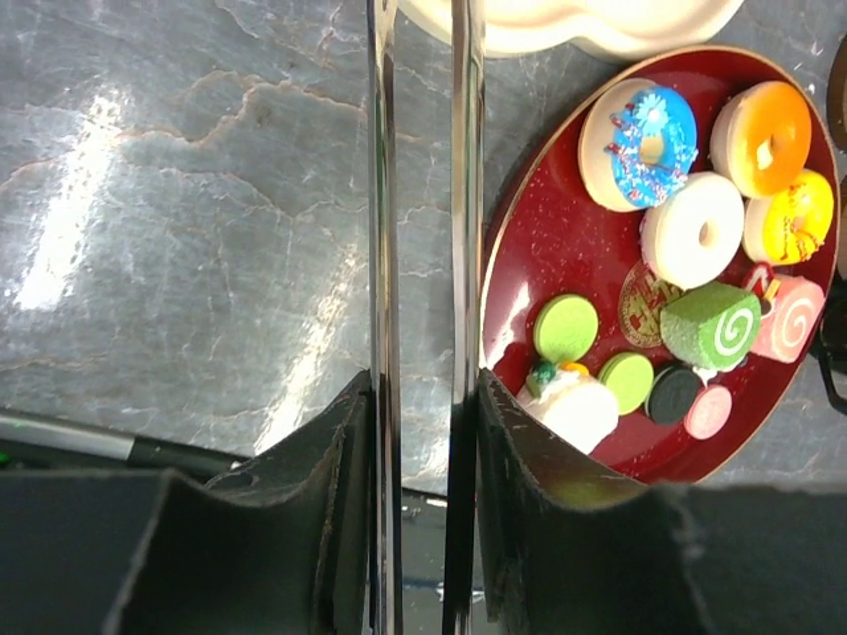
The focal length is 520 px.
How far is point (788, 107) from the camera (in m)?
0.306
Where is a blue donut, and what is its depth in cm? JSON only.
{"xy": [657, 111], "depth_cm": 26.1}
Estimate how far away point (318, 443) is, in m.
0.089
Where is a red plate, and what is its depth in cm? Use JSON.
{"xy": [553, 244], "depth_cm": 30.3}
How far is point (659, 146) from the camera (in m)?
0.281
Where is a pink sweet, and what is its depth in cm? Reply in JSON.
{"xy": [786, 330], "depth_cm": 36.1}
